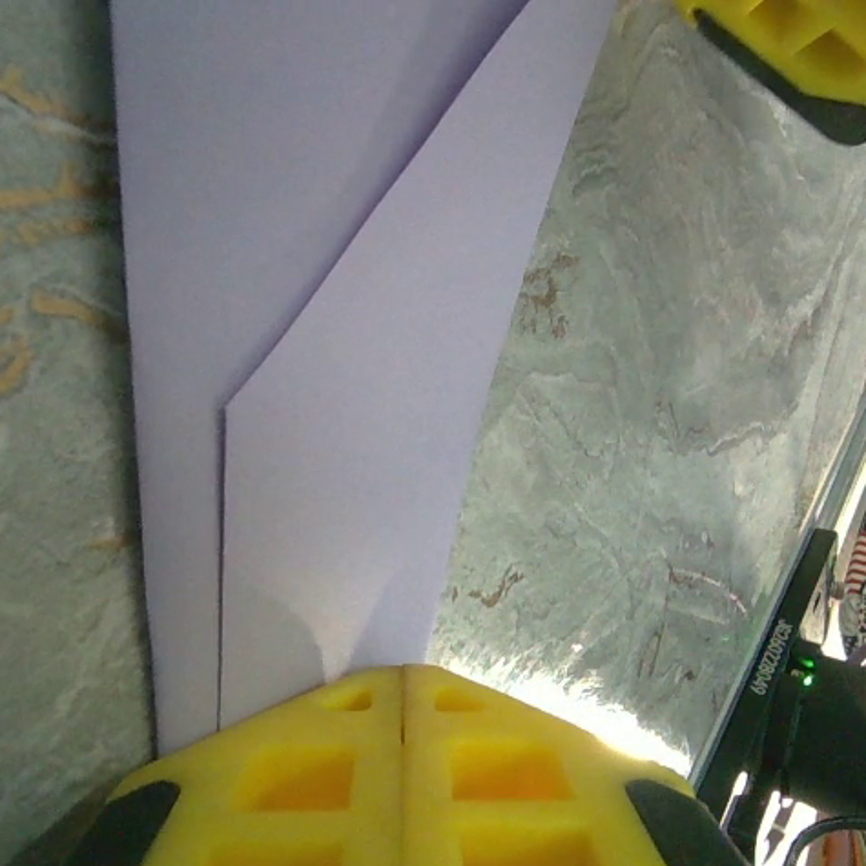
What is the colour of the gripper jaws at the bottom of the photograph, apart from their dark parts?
Yellow
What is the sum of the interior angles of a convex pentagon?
The interior angles of a convex pentagon sum to 540 degrees.
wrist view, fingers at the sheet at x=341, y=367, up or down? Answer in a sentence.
From the wrist cam's viewpoint, getting the tool on the sheet at x=341, y=367 means going up.
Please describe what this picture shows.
The picture shows a pale, folded piece of paper lying on a grey-green, stone-patterned surface, with gripper jaws at the bottom edge and some dark equipment at the lower right.
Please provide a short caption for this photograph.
Folded paper beneath a robotic gripper
